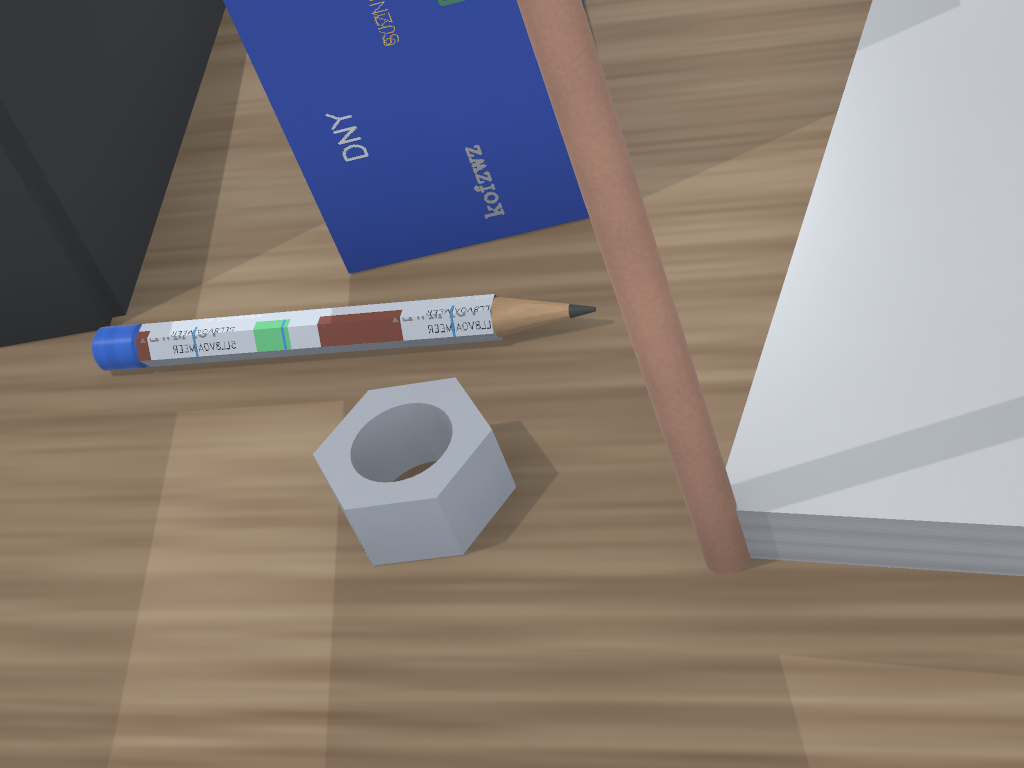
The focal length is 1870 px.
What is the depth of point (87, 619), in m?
0.378
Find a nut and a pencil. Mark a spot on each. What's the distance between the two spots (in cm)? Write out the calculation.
Nut: at (403, 444), depth: about 37.8 cm
Pencil: at (324, 331), depth: about 40.9 cm
Offset in the image plane: about 3.0 cm
Depth offset = 40.9 - 37.8 = 3.1 cm
Distance = sqrt(offset in the image plane^2 + depth offset^2) = sqrt(3.0^2 + 3.1^2) = 4.3 cm
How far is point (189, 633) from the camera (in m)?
0.367
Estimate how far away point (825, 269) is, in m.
0.370
